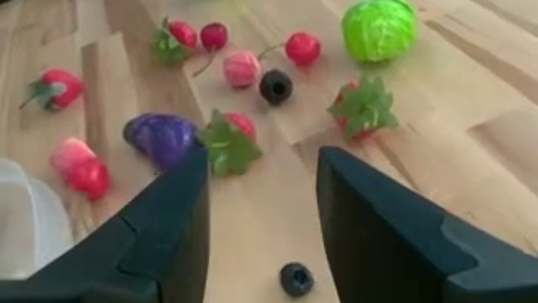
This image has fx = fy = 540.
If this photo were rotated 180 degrees, would the green ball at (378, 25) end up left of centre?

yes

Starting your eye at the green ball in the image and moving it to the glossy purple eggplant, does your gaze move right or left?

left

Taking min over x of the image's centre point and the glossy purple eggplant, which would be picked, the centre or the object?

the object

